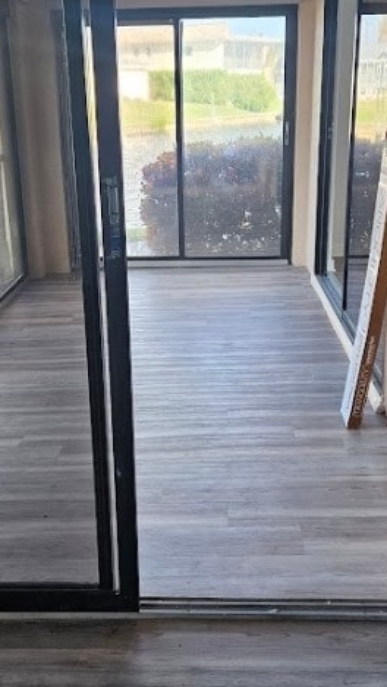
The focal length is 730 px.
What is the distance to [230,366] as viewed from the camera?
4.06 metres

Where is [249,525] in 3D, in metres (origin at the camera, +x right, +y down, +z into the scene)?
(0.20, 0.65, 2.62)

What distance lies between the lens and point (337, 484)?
9.43 ft

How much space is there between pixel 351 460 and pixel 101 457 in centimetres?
132

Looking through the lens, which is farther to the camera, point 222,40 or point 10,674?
point 222,40

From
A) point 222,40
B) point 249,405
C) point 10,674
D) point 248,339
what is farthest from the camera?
point 222,40

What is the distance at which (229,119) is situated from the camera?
5.99 m

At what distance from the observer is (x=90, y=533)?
8.17 feet

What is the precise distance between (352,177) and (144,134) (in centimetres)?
235

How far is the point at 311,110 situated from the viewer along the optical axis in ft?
18.9

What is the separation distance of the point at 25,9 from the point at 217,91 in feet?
6.23

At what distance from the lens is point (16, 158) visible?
17.3ft

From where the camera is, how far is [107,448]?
2.11m

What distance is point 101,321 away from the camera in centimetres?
196

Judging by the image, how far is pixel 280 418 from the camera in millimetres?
3432

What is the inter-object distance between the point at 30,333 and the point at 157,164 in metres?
2.43

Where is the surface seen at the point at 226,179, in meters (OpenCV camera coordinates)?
(0.28, -1.40, 6.16)

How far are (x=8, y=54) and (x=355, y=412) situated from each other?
3.50m

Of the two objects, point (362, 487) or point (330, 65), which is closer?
point (362, 487)

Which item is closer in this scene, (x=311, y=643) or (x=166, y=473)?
(x=311, y=643)

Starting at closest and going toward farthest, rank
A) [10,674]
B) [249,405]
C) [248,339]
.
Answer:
[10,674]
[249,405]
[248,339]

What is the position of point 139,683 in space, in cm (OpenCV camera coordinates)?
(-14, 91, 198)

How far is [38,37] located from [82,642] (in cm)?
331
